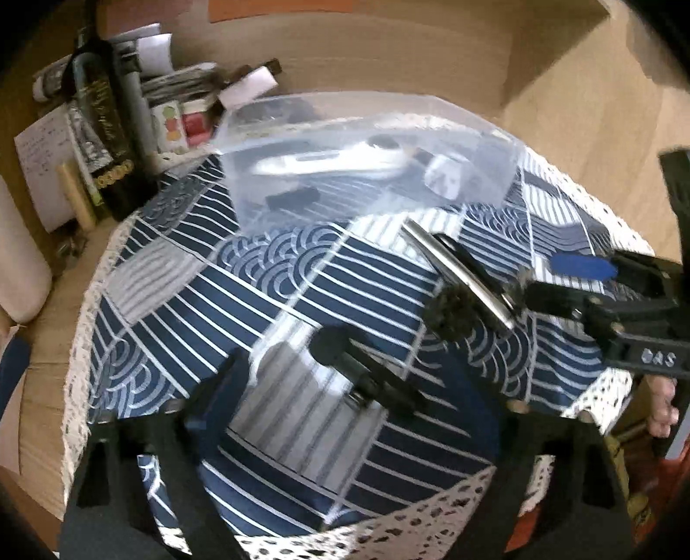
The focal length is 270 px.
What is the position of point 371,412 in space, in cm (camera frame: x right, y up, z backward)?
(1.2, -6.2, -11.3)

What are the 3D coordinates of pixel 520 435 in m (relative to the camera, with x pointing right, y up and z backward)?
(0.049, -0.044, -0.053)

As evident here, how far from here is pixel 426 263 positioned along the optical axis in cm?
17.9

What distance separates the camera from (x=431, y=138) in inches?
6.48

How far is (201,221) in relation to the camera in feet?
0.651

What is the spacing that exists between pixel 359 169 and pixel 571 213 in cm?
26.1

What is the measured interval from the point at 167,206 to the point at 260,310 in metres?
0.170

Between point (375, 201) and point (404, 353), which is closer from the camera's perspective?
point (404, 353)

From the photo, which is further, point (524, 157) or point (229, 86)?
point (524, 157)

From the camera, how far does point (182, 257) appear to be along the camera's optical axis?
17.3 cm

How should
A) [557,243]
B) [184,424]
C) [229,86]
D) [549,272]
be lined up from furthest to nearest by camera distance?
[229,86]
[557,243]
[549,272]
[184,424]

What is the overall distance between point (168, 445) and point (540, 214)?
1.155 ft

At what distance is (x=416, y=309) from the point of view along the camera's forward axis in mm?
154

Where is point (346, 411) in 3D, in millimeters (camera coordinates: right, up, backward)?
(1, -61, -113)

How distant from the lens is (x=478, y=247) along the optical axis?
193 mm

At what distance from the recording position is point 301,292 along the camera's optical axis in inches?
6.26

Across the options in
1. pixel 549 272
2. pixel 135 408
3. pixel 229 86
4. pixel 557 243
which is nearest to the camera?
pixel 135 408

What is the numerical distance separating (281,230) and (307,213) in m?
0.023

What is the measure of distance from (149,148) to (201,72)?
0.107 m

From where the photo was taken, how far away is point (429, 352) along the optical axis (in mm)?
135

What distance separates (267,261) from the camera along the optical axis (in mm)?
173

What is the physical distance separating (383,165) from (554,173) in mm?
359

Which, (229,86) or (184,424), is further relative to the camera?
(229,86)
